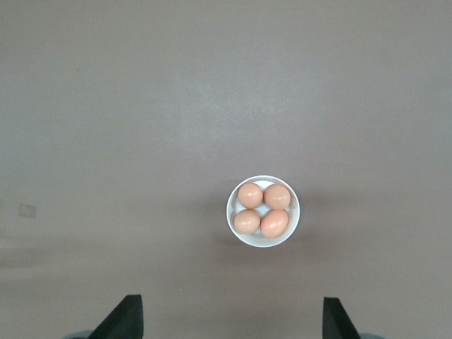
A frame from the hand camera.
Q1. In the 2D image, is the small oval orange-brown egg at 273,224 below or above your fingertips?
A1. In the 2D image, the small oval orange-brown egg at 273,224 is above the fingertips.

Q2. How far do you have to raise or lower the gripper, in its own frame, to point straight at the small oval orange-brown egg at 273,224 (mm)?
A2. The gripper should go 33mm down.

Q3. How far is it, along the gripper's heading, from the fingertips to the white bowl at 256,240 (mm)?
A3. Roughly 348mm.

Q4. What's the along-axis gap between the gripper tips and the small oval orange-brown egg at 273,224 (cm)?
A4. Estimated 33.9cm.

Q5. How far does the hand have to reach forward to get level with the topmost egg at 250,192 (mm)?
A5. That'd be 332mm.

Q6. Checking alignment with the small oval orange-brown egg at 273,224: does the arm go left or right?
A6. Confirmed: right.

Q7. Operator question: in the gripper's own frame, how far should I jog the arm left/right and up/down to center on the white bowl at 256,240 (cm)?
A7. Move 1.5cm right and 6.2cm down.

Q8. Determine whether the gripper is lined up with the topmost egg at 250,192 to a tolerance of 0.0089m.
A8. No.

